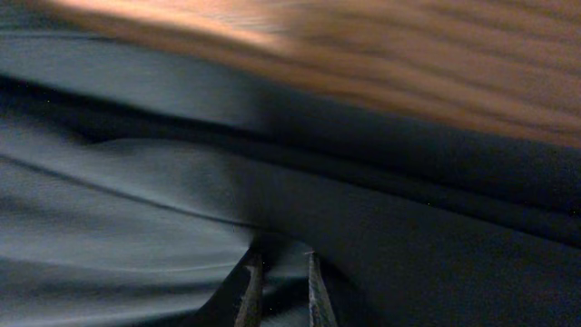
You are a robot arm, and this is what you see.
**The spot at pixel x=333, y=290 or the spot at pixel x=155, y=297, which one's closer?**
The spot at pixel x=333, y=290.

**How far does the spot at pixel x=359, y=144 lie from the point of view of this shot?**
8.7 centimetres.

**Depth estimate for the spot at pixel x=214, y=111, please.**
8.7 centimetres.

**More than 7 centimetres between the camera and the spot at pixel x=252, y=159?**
Yep.

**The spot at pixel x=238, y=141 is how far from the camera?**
8.9 centimetres.

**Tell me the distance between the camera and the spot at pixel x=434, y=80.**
7.8 centimetres.

